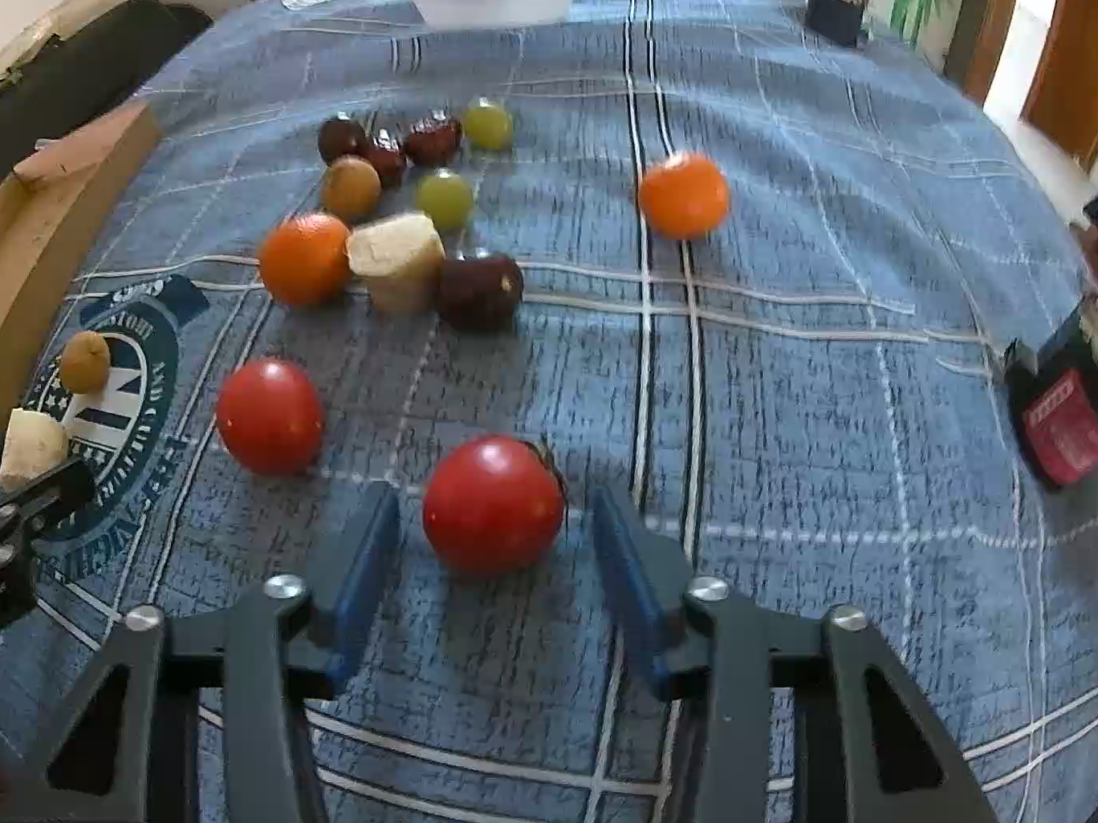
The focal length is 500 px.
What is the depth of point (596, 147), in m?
0.209
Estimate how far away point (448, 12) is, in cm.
27.1
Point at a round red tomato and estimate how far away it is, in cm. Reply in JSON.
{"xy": [494, 504], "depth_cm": 10.3}
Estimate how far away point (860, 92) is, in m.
0.225
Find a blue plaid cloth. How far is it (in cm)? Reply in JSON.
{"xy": [781, 364], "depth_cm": 14.0}
